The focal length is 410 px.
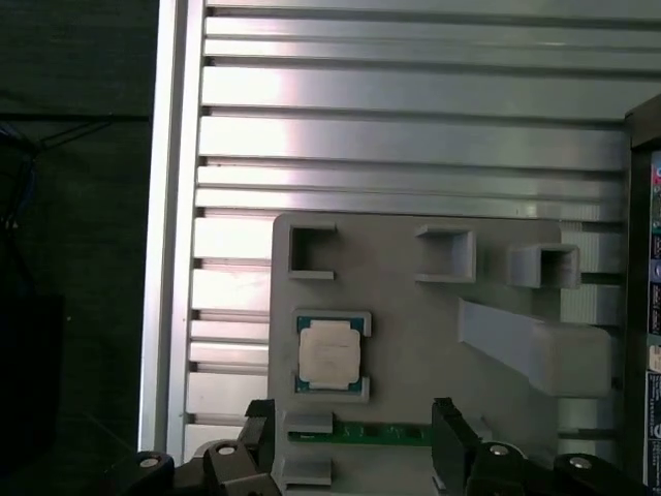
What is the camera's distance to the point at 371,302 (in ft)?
1.00

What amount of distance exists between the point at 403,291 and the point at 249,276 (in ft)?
0.38

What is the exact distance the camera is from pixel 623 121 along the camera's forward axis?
0.31 metres

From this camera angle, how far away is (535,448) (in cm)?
30.1

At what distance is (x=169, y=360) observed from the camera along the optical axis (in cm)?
31.6

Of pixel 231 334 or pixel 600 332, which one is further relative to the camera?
pixel 231 334

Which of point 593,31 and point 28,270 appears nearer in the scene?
point 593,31

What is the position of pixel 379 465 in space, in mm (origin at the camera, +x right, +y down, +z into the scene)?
(38, 157, 300)

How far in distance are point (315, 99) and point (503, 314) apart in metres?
0.21

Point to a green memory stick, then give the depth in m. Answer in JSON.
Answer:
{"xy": [383, 433], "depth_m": 0.288}

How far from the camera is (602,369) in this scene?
0.16 m

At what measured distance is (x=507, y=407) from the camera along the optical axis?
302 millimetres

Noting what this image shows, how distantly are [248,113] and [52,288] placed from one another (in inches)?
44.63

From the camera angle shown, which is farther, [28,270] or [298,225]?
[28,270]

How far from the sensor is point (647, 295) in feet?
0.96

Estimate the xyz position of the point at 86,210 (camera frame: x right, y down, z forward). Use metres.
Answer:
(-0.697, -0.121, 1.169)

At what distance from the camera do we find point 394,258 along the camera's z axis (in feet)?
1.00

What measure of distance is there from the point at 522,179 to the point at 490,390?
16.1 centimetres
